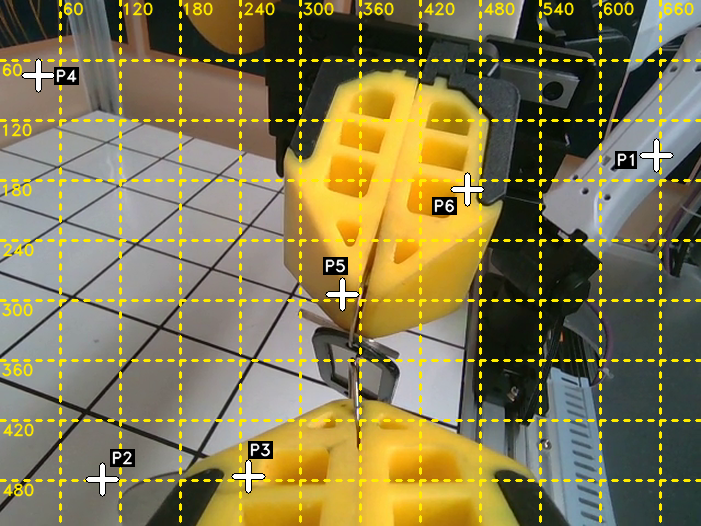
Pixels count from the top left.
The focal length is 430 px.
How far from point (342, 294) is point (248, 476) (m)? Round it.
0.04m
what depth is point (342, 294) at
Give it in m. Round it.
0.09m
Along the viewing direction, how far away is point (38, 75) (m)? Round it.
0.70m
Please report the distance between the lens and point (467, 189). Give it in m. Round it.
0.10m
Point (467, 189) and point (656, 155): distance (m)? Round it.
0.35m
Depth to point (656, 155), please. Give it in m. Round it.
0.35m
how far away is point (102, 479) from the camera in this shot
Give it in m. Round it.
0.31m
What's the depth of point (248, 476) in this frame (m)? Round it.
0.06m
